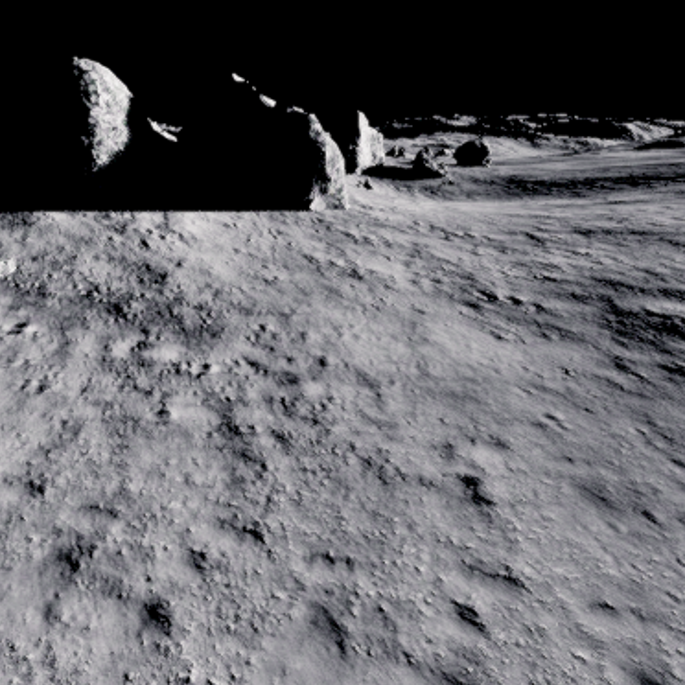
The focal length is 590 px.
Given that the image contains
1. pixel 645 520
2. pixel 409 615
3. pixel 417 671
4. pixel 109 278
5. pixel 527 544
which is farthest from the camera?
pixel 109 278

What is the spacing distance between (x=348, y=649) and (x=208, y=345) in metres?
11.1

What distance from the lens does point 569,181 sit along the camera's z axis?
243 feet

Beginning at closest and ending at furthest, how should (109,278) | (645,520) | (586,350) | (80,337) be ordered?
(645,520), (80,337), (586,350), (109,278)

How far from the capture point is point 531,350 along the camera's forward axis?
17.8 metres

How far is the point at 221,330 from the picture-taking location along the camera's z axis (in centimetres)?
1824

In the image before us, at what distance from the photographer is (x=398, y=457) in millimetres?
12136

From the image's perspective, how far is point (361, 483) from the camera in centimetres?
1122

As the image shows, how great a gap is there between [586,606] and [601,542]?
1618mm

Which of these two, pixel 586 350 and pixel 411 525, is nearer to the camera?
pixel 411 525

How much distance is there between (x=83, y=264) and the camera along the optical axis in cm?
2245

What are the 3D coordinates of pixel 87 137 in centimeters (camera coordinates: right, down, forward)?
(-1240, -988, 2831)

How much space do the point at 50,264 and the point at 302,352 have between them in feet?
37.5

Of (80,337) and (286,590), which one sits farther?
(80,337)

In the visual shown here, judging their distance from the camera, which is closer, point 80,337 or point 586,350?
point 80,337

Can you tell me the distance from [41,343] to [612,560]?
14723 millimetres

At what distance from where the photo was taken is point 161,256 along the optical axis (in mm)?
24626

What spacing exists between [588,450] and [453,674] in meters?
6.75

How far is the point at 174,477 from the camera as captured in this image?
11.0m

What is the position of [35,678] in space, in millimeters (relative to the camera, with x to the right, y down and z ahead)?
(-3737, 4089, 6852)

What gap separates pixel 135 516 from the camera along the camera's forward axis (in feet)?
32.2

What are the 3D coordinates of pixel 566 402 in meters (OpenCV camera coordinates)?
(5.45, 1.50, 14.70)

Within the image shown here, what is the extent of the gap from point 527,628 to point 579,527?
271cm
